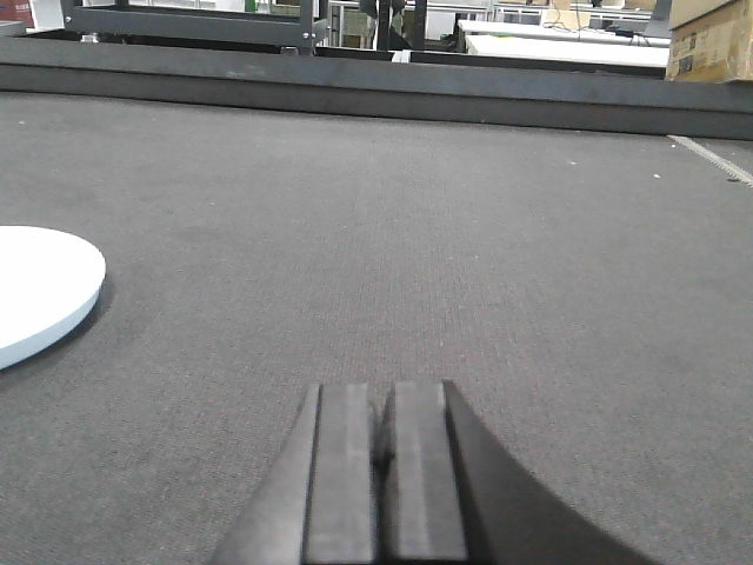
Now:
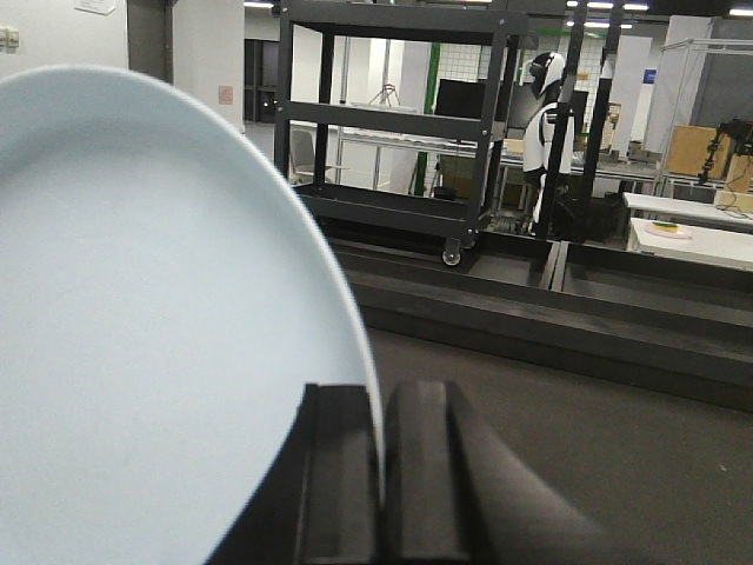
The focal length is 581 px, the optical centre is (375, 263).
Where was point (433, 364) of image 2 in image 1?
[276, 124]
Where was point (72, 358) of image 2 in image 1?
out of view
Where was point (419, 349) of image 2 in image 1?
[259, 117]
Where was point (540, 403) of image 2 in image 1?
[394, 141]
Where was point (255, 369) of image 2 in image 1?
out of view
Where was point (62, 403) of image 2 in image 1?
out of view
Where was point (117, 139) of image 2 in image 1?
out of view
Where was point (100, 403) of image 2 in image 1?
out of view
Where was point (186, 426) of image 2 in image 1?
out of view
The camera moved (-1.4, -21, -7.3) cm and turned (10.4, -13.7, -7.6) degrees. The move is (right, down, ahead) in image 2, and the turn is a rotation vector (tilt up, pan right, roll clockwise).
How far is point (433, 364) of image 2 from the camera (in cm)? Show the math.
In image 1: (276, 124)
Lens distortion: small
With the camera's turn undone = (276, 124) rotated by (-10.4, 13.7, 7.6) degrees = (428, 231)
Parallax in y = 231 - 364 = -133 px
Pixels from centre = 231 - 263 = -32 px
Depth = (focal length · move down - pixels from centre · move ahead) / parallax = (581 · (-21) - (-32) · (-7.3)) / (-133) = (-12201 - 233.6) / (-133) = -12434.6 / (-133) = 93.5 cm
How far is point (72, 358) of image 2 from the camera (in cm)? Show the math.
In image 1: out of view, so can't triangulate
Depth by eye ≈ 16.6 cm
